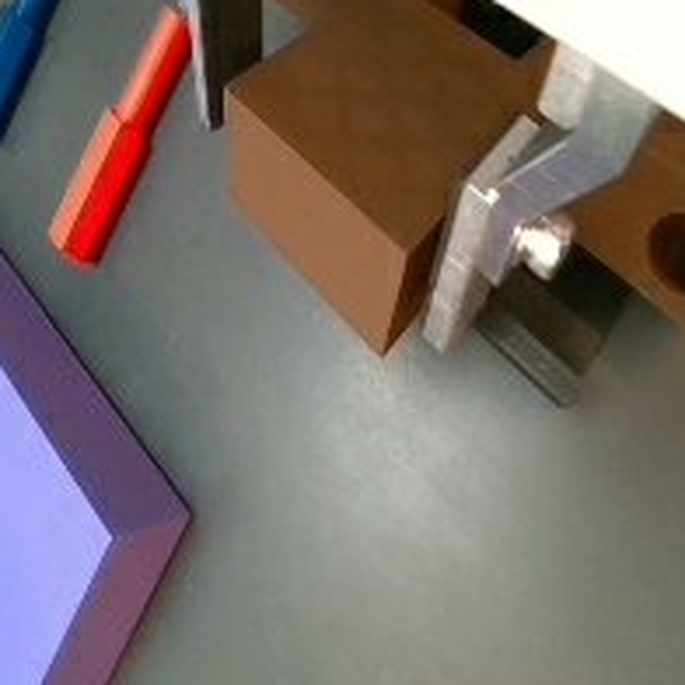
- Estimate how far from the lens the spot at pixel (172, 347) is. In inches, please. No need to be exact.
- 10 inches.
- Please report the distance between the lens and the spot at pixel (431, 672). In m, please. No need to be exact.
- Close to 0.20 meters.
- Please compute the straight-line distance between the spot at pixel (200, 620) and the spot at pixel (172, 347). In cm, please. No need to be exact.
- About 9 centimeters apart.
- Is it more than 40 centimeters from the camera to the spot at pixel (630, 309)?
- no
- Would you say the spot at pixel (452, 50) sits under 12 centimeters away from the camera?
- no
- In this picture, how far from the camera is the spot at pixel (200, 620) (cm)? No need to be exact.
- Roughly 23 centimeters.
